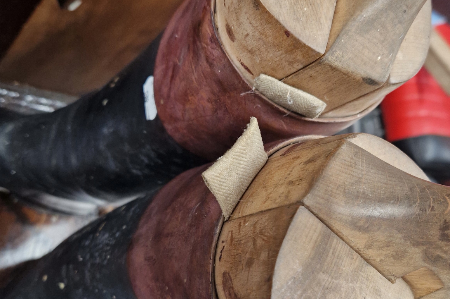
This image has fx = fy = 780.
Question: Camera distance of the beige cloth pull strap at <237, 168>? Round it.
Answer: 14 inches

